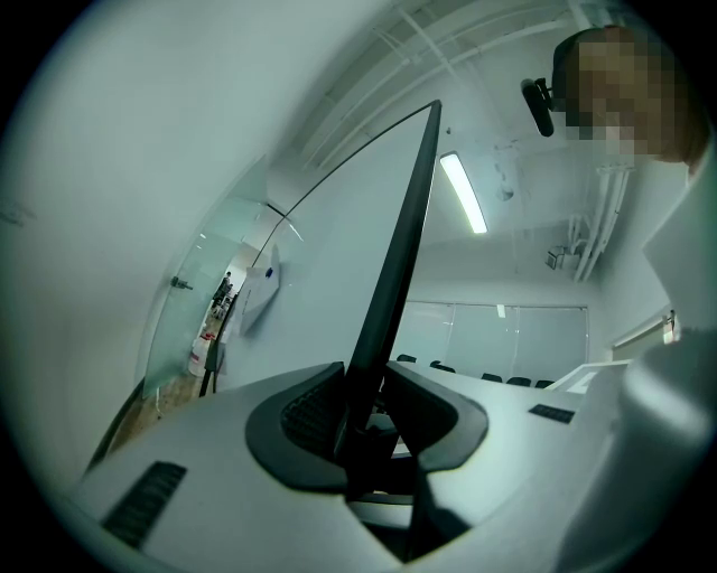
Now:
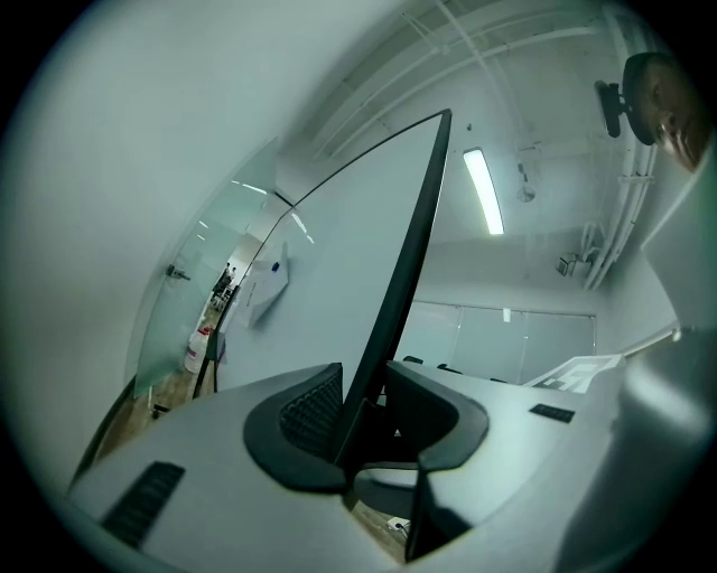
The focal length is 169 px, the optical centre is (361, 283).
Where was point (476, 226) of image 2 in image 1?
[459, 227]
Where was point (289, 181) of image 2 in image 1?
[280, 193]
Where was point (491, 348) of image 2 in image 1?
[483, 344]
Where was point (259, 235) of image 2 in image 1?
[255, 244]
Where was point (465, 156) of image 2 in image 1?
[442, 160]
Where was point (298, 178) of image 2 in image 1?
[288, 189]
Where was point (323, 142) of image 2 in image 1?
[311, 153]
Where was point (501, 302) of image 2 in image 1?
[492, 298]
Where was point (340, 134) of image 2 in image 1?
[326, 145]
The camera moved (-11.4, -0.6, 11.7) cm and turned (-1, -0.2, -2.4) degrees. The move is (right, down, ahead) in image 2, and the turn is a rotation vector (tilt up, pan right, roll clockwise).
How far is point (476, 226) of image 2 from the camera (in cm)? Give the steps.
Same point in image 1: (459, 227)
Lens distortion: too large to triangulate
Depth ~ 243.0 cm
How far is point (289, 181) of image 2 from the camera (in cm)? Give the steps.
Same point in image 1: (280, 193)
Lens distortion: too large to triangulate
Depth ~ 197.5 cm
